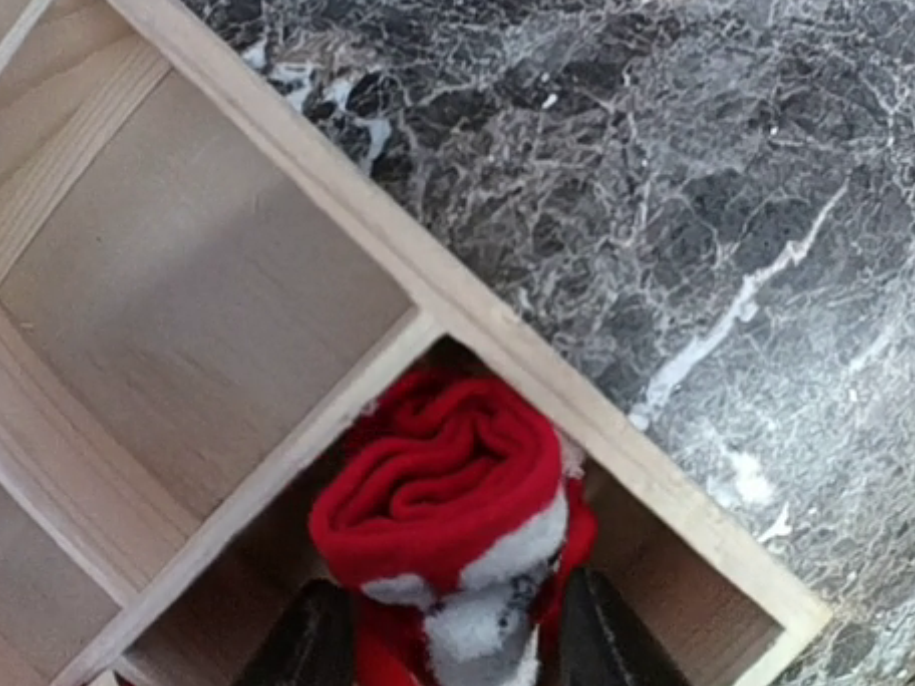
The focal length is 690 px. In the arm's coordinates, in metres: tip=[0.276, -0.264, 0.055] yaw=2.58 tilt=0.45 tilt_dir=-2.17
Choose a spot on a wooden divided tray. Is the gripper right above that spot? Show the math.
Wooden divided tray: at (117, 299)
Where the gripper would land: (456, 600)
Gap right in the image ~ -0.069 m
Gap up in the image ~ 0.042 m
Image right, in the arm's axes = (cos(yaw), sin(yaw)) = (cos(2.58), sin(2.58)) = (-0.846, 0.533)
Image up, in the arm's axes = (-sin(yaw), cos(yaw)) = (-0.533, -0.846)
Move = gap right * image right + gap up * image up = -0.069 * (-0.846, 0.533) + 0.042 * (-0.533, -0.846) = (0.036, -0.072) m
New position = tip + move = (0.276, -0.264) + (0.036, -0.072) = (0.312, -0.336) m
Distance to move = sqrt(0.036**2 + (-0.072)**2) = 0.080 m
Lined up (within 0.02 m)? 0.080 >= 0.02, so no
